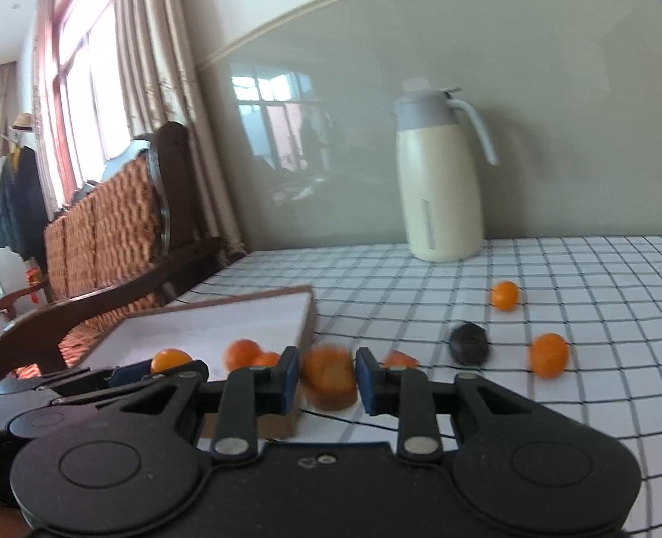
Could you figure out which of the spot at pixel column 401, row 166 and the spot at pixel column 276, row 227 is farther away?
The spot at pixel column 276, row 227 is farther.
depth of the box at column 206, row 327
It's roughly 17.8 in from the lens.
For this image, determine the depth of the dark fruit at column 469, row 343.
Maybe 10.4 in.
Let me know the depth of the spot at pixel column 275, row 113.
Looks like 27.2 in.
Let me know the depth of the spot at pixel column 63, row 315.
The depth is 17.0 in.
